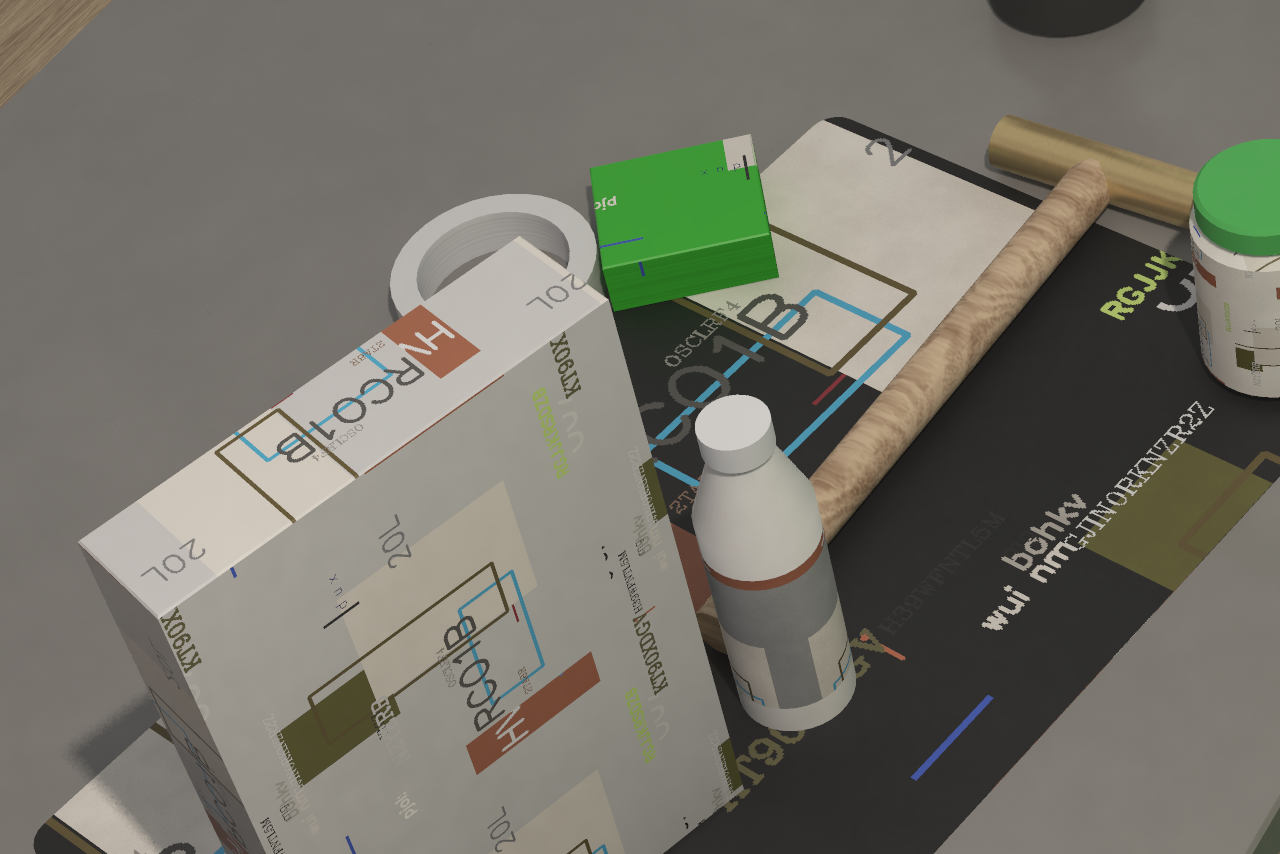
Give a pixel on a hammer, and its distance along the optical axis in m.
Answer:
[991,300], 1.438 m

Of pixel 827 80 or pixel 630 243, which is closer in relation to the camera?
pixel 630 243

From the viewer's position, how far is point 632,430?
114.4 cm

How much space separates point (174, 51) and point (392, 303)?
0.268m

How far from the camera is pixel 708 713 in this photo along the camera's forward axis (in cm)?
125.8

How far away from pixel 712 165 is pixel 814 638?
33.2 cm

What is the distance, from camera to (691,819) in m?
1.286

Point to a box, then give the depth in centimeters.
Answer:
[432, 597], 111.8 centimeters

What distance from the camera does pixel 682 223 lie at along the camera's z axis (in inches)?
59.36

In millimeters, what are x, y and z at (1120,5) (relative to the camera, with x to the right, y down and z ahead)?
(242, -212, 1585)

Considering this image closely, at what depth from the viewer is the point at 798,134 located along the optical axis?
158.3 cm

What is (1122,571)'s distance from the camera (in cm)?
134.3

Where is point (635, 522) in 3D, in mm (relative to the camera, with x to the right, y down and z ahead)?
(-2, 36, 1171)

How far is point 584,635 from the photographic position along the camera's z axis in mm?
1184

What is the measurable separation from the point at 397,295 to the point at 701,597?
0.802ft

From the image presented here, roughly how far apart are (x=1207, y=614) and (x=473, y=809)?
333 millimetres

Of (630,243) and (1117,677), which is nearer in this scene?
(1117,677)

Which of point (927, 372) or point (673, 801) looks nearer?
point (673, 801)

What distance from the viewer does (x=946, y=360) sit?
1.418 m
